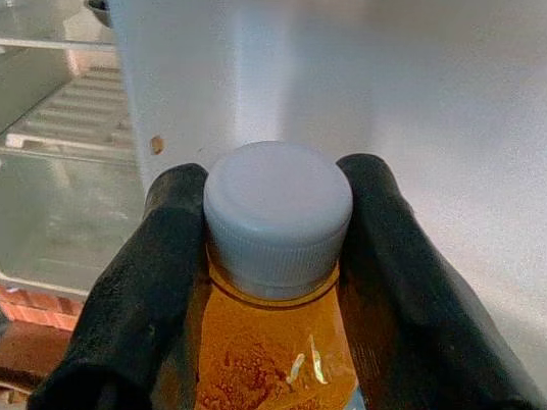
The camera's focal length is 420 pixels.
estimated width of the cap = 1 inch
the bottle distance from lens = 4 inches
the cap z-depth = 3 inches
